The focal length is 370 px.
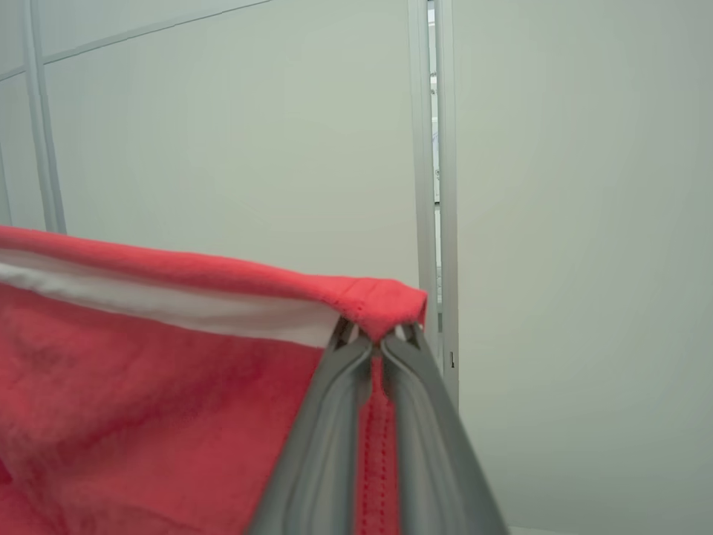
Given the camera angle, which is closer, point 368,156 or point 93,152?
point 368,156

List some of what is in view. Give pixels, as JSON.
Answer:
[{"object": "garment", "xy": [111, 371]}]

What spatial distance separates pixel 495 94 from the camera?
647 mm

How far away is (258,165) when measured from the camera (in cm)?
79.5

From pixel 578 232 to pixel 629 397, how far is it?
0.308 meters

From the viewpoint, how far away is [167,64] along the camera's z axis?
82.7 centimetres

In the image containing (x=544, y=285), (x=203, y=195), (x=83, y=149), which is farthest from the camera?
(x=83, y=149)

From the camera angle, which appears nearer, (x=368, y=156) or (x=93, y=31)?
(x=368, y=156)

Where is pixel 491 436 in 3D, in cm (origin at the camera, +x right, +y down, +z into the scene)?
(26.4, 33.2, 70.8)

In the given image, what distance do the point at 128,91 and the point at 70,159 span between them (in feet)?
0.779

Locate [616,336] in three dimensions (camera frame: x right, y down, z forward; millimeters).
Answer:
(458, 121, 628)

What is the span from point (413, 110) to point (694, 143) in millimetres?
467

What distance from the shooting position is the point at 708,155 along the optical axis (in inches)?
21.68

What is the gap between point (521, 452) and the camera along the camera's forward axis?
0.694 m

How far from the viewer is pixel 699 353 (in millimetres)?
590

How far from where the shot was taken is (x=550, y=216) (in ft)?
2.104

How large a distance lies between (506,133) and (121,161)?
2.902 ft

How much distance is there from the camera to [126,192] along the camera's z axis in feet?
2.958
